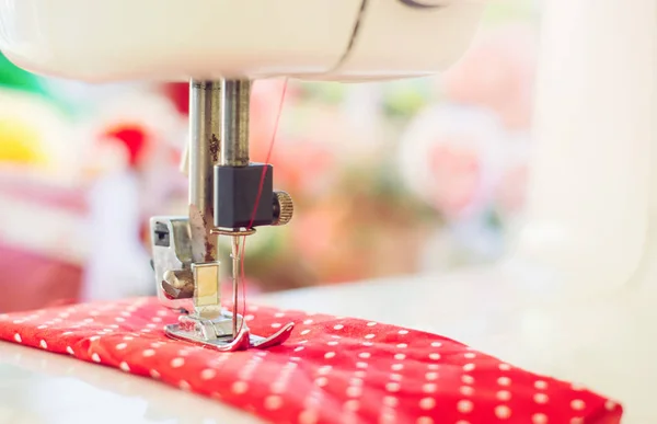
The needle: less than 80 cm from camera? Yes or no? Yes.
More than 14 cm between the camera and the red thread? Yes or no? Yes.
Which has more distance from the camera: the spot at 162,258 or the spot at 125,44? spot at 162,258
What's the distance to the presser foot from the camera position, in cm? 33.1
